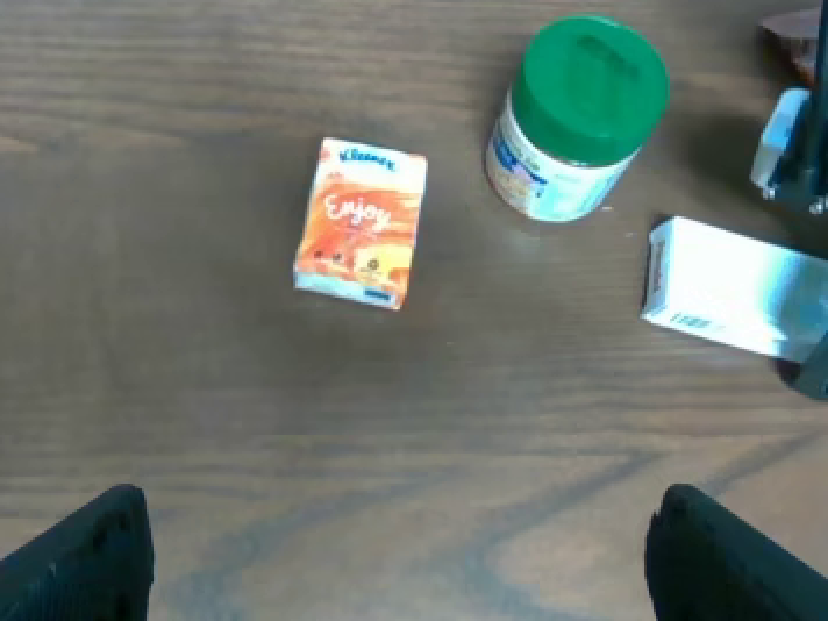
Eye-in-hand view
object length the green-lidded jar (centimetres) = 9.8
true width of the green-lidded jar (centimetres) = 5.9
